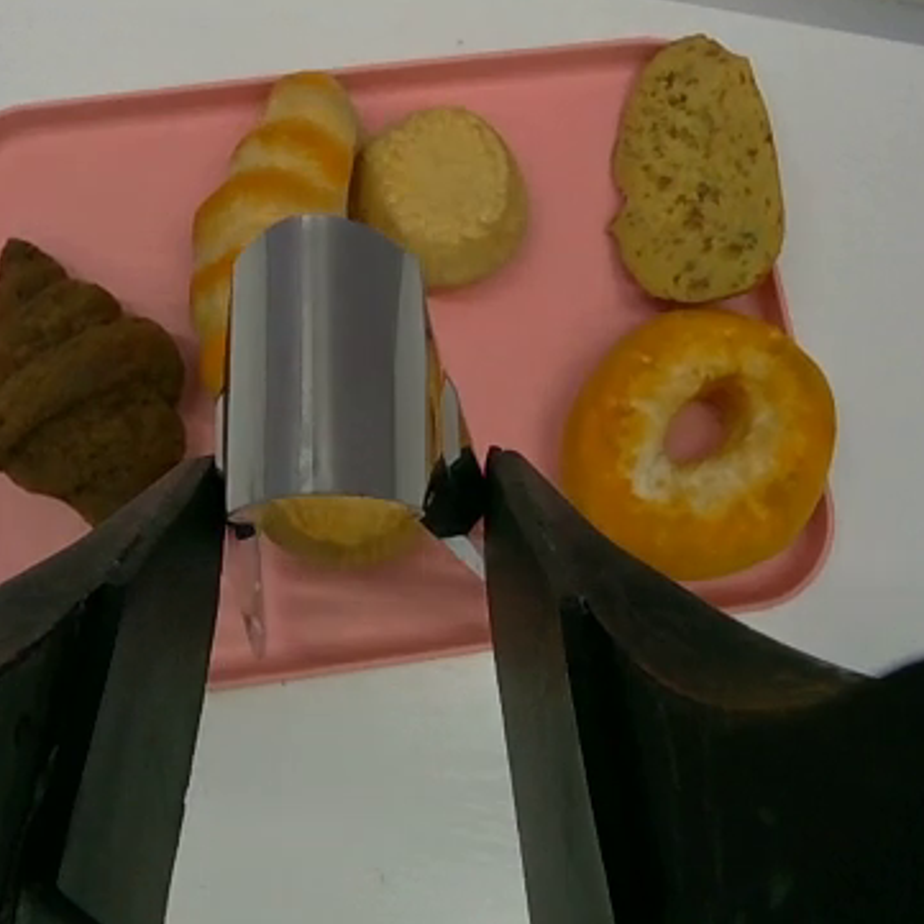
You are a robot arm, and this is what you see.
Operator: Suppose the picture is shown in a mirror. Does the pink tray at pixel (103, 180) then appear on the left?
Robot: No.
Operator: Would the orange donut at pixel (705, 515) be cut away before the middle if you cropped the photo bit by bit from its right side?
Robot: Yes.
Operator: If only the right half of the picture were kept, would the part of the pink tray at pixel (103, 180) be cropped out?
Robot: Yes.
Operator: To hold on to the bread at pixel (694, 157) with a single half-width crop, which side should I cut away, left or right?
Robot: Left.
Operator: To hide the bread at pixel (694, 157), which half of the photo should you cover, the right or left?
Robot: Right.
